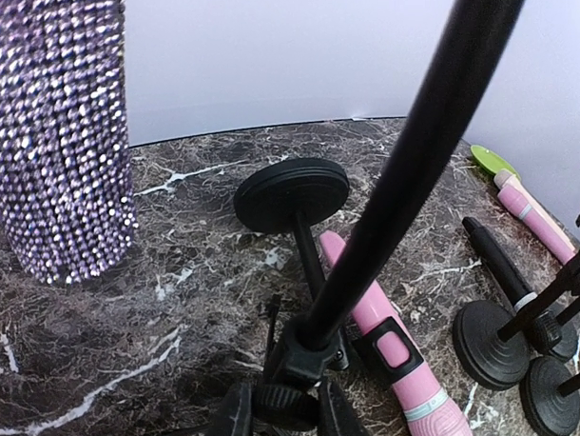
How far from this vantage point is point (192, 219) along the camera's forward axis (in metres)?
0.338

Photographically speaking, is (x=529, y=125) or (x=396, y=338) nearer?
(x=396, y=338)

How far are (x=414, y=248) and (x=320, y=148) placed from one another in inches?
8.94

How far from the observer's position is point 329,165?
279 mm

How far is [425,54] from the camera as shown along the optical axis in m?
0.689

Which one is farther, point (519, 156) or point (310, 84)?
point (519, 156)

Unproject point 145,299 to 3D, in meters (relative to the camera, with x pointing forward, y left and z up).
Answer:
(0.257, 0.124, -0.070)

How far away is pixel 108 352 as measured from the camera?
21.2 cm

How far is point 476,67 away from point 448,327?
13.23 inches

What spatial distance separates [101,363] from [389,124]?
0.689m

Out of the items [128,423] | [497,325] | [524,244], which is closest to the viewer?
[128,423]

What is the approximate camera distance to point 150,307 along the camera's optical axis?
25.2 centimetres

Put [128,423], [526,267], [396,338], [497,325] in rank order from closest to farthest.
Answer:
1. [128,423]
2. [396,338]
3. [497,325]
4. [526,267]

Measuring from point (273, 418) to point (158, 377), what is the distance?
0.172 m

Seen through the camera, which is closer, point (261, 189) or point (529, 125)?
point (261, 189)

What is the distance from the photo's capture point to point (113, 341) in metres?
0.220

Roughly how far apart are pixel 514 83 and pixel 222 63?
0.750 meters

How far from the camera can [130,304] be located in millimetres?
249

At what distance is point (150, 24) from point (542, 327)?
0.594 meters

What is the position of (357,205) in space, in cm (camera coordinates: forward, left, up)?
(43.0, -8.9, 1.7)

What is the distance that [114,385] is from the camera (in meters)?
0.195

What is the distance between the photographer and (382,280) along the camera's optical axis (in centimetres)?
34.0

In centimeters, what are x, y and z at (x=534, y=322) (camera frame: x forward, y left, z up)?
(29.4, -28.7, -11.9)
